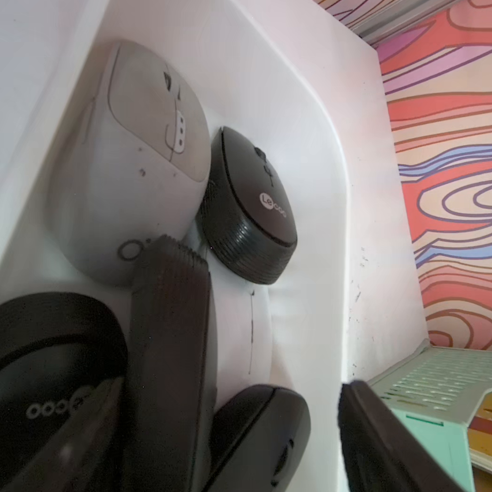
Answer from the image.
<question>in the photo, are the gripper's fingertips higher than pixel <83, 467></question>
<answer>Yes.</answer>
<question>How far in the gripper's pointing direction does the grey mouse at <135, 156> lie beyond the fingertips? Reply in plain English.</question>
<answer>Counting only the direction the gripper points, the grey mouse at <135, 156> is ahead of the jaw tips by 5.7 centimeters.</answer>
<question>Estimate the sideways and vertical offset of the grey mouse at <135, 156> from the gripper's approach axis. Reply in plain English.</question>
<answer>To center the grey mouse at <135, 156> on the tool axis, the gripper moves 4.1 centimeters to the left and 5.3 centimeters up.</answer>
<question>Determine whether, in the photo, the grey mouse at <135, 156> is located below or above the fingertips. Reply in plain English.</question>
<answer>The grey mouse at <135, 156> appears above the fingertips in the photo.</answer>
